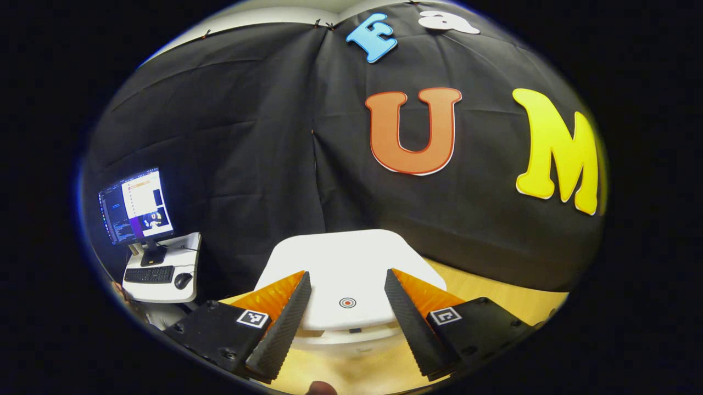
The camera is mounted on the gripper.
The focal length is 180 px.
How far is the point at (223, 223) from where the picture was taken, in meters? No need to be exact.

0.62m

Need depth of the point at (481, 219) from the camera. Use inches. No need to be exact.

14in

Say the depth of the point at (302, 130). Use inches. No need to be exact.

25in

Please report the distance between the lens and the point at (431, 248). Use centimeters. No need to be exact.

49cm

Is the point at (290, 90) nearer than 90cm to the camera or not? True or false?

True

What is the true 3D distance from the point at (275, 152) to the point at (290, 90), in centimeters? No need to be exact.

31cm

